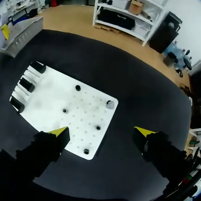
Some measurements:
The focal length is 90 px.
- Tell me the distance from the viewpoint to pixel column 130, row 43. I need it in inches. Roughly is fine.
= 53
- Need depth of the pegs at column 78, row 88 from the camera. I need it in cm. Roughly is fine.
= 20
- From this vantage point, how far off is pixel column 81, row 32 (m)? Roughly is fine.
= 1.29
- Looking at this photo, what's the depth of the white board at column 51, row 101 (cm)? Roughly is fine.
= 19
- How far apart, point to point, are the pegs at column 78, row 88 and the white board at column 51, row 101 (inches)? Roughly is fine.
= 3
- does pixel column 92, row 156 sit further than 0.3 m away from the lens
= no
